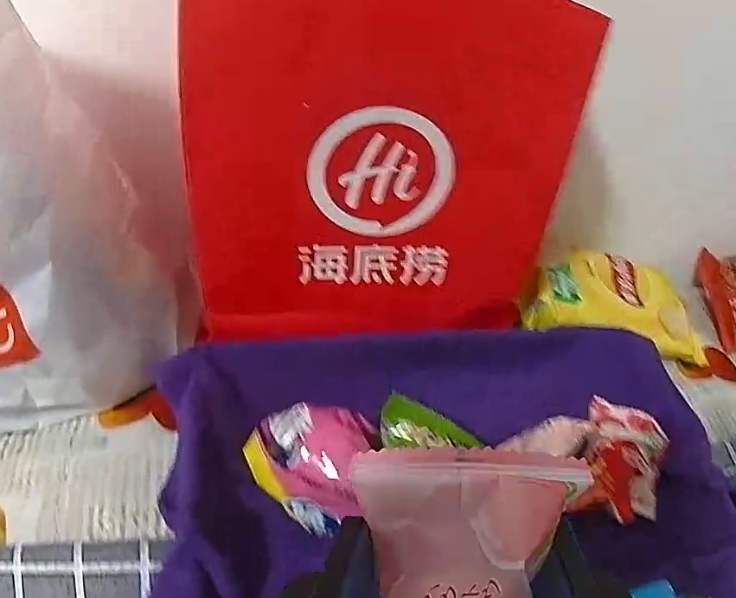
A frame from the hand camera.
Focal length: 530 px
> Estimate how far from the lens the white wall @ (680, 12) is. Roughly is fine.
approximately 36 centimeters
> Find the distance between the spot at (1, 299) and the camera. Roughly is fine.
approximately 26 centimeters
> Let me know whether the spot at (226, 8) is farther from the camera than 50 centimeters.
no
